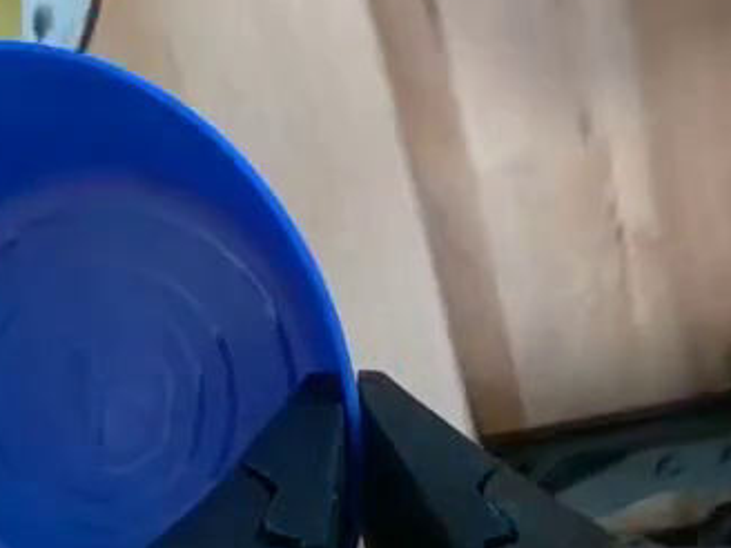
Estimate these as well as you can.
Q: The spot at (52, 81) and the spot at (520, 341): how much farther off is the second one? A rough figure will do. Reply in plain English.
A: by 16 centimetres
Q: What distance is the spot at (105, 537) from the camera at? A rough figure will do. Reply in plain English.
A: The depth is 14 centimetres.
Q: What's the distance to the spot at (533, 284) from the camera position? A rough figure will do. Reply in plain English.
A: Maybe 26 centimetres.
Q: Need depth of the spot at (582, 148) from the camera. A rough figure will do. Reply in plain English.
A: Roughly 24 centimetres from the viewpoint.
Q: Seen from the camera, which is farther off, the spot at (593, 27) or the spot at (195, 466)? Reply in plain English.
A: The spot at (593, 27) is further away.
